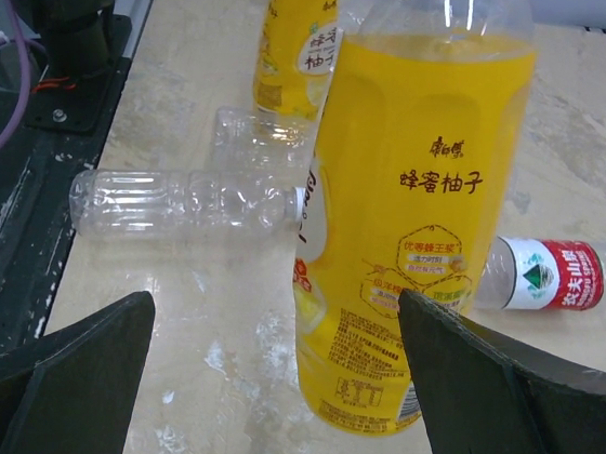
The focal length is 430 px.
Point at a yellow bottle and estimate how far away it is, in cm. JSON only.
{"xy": [425, 105], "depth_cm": 11.3}
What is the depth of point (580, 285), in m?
0.355
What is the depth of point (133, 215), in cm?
36.2
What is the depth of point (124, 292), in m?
0.366
